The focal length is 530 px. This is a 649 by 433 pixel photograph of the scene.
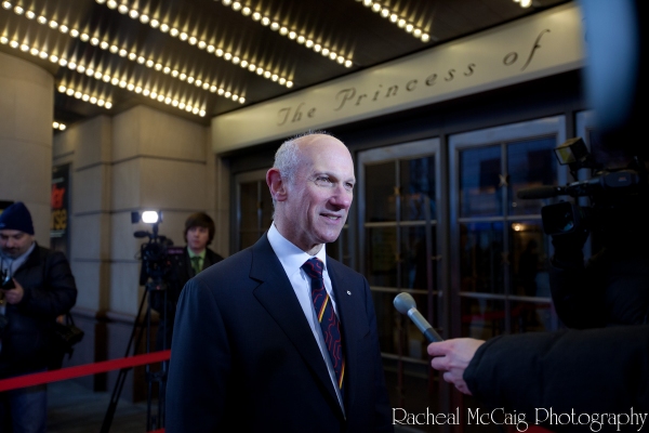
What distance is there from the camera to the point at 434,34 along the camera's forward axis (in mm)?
3670

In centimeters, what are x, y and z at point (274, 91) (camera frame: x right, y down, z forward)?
(-48, -118, 499)

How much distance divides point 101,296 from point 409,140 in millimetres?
3855

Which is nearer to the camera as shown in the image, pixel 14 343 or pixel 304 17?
pixel 14 343

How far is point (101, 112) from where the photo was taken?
19.1 feet

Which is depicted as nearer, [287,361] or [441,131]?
[287,361]

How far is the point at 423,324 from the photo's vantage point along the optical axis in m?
1.12

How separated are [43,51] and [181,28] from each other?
124cm

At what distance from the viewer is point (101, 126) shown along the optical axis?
5898mm

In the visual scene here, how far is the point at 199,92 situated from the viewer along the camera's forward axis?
512cm

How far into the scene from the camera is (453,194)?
4.00 metres

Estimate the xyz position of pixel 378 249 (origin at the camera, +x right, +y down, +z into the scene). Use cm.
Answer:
(47, 29, 459)

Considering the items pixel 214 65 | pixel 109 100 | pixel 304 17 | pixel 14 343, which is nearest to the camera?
pixel 14 343

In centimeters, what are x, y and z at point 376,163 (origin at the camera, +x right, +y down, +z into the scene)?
(46, -46, 461)

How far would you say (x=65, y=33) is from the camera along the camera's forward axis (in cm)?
395

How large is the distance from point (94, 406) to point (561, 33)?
5.17 metres

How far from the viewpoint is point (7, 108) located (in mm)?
4438

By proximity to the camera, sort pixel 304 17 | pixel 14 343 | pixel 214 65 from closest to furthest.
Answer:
pixel 14 343 < pixel 304 17 < pixel 214 65

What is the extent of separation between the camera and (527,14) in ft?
10.8

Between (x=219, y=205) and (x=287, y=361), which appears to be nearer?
(x=287, y=361)

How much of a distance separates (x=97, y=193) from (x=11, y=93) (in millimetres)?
1716

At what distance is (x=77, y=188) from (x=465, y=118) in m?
4.74

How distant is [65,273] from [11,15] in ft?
6.38
